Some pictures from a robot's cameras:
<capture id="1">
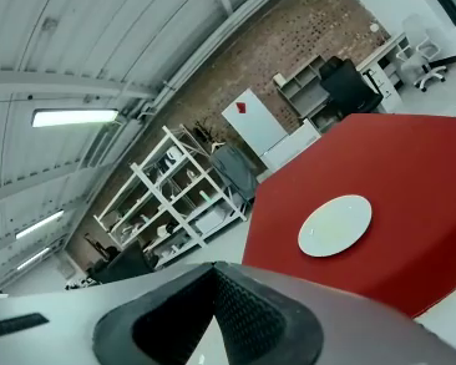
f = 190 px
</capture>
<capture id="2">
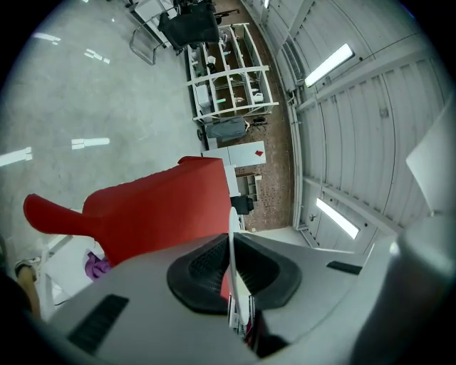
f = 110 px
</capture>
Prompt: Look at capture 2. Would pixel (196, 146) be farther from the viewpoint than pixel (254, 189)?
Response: no

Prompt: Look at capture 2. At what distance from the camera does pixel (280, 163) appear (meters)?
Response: Estimated at 2.45 metres.

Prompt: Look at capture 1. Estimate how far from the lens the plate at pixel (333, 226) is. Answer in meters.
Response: Roughly 0.28 metres from the viewpoint.

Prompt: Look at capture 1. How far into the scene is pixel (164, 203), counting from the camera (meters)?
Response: The camera is 2.60 metres from pixel (164, 203).

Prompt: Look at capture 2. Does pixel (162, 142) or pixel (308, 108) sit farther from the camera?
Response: Pixel (308, 108) is farther.

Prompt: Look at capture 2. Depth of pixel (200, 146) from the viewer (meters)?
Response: Maybe 2.06 metres.

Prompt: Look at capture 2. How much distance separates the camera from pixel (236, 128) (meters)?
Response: Roughly 1.94 metres.

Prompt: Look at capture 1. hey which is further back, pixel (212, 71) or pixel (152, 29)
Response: Pixel (212, 71), I'd say.

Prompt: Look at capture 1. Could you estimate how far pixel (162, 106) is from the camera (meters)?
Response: That's 2.61 metres.

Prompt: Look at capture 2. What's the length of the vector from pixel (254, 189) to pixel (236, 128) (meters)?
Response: Somewhere around 1.51 metres.

